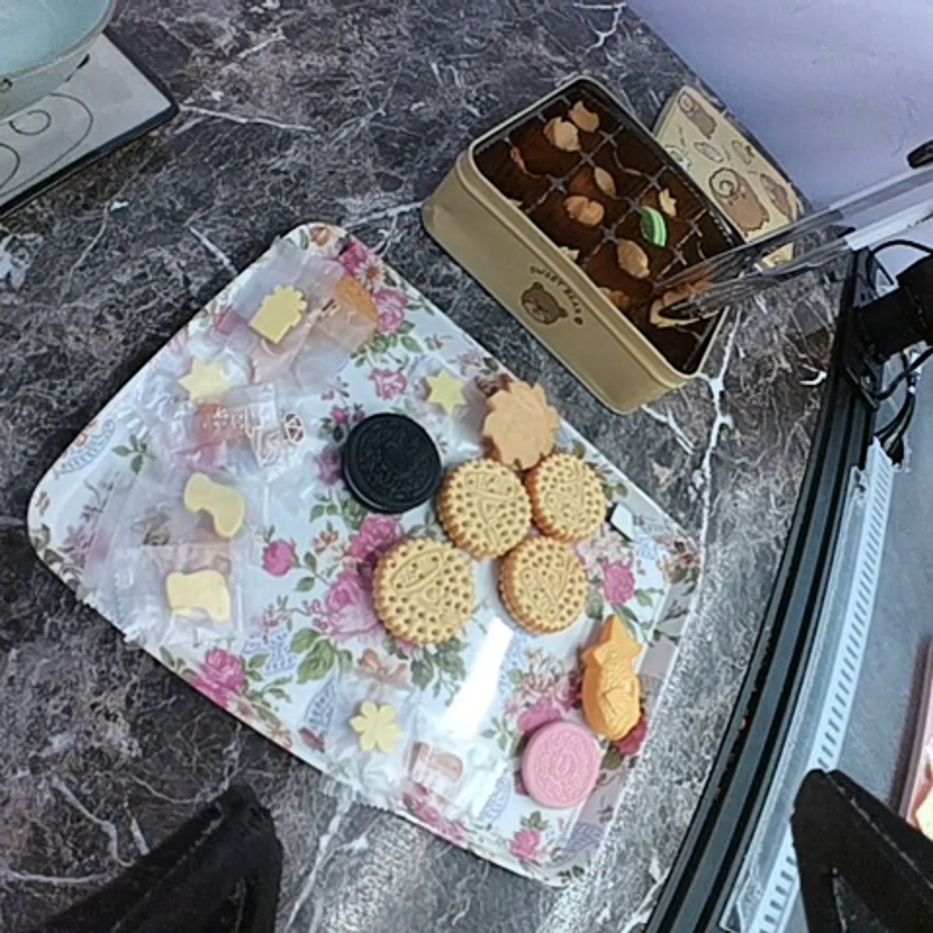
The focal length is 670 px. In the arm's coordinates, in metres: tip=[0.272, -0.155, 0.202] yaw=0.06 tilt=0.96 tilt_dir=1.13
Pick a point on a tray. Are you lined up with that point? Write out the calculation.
Tray: pixel (282, 671)
Where the gripper would land if lowered straight down: (272, 757)
Error right in the picture ≈ 0.002 m
Error up in the picture ≈ 0.035 m
Picture right, in the arm's axes = (cos(yaw), sin(yaw)) = (cos(0.06), sin(0.06)) = (0.998, 0.060)
Picture up, in the arm's axes = (-sin(yaw), cos(yaw)) = (-0.060, 0.998)
Move = error right * picture right + error up * picture up = 0.002 * (0.998, 0.060) + 0.035 * (-0.060, 0.998) = (0.000, 0.035) m
Goal = tip + move = (0.272, -0.155) + (0.000, 0.035) = (0.272, -0.120) m
Length of the move = sqrt(0.000^2 + 0.035^2) = 0.035 m
Lined up (within 0.02 m)? 0.035 >= 0.02, so no
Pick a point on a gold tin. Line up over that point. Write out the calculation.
Gold tin: pixel (498, 234)
Where the gripper would land if lowered straight down: (272, 757)
Error right in the picture ≈ 0.080 m
Error up in the picture ≈ 0.263 m
Picture right, in the arm's axes = (cos(yaw), sin(yaw)) = (cos(0.06), sin(0.06)) = (0.998, 0.060)
Picture up, in the arm's axes = (-sin(yaw), cos(yaw)) = (-0.060, 0.998)
Move = error right * picture right + error up * picture up = 0.080 * (0.998, 0.060) + 0.263 * (-0.060, 0.998) = (0.064, 0.267) m
Goal = tip + move = (0.272, -0.155) + (0.064, 0.267) = (0.336, 0.112) m
Length of the move = sqrt(0.064^2 + 0.267^2) = 0.275 m
Lined up before moving (within 0.02 m)? 0.275 >= 0.02, so no
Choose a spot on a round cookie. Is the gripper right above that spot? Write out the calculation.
Round cookie: pixel (483, 504)
Where the gripper would land if lowered straight down: (272, 757)
Error right in the picture ≈ 0.087 m
Error up in the picture ≈ 0.119 m
Picture right, in the arm's axes = (cos(yaw), sin(yaw)) = (cos(0.06), sin(0.06)) = (0.998, 0.060)
Picture up, in the arm's axes = (-sin(yaw), cos(yaw)) = (-0.060, 0.998)
Move = error right * picture right + error up * picture up = 0.087 * (0.998, 0.060) + 0.119 * (-0.060, 0.998) = (0.080, 0.124) m
Goal = tip + move = (0.272, -0.155) + (0.080, 0.124) = (0.352, -0.031) m
Length of the move = sqrt(0.080^2 + 0.124^2) = 0.148 m
Lined up (within 0.02 m)? 0.148 >= 0.02, so no
